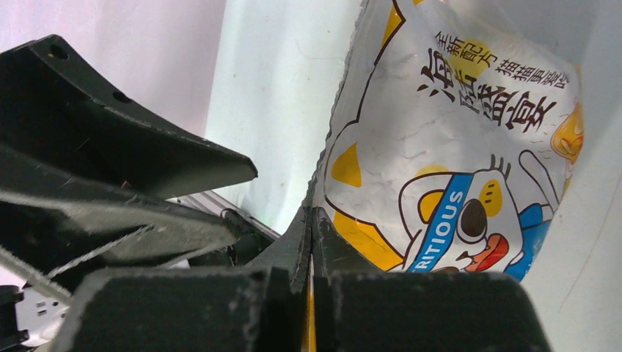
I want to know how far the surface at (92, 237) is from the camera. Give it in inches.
5.3 inches

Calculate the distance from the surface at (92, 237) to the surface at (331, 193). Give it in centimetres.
10.8 centimetres

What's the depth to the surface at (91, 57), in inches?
22.1 inches

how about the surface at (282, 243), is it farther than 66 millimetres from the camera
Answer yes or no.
Yes

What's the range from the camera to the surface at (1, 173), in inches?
4.3 inches

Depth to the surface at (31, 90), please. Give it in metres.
0.142 metres

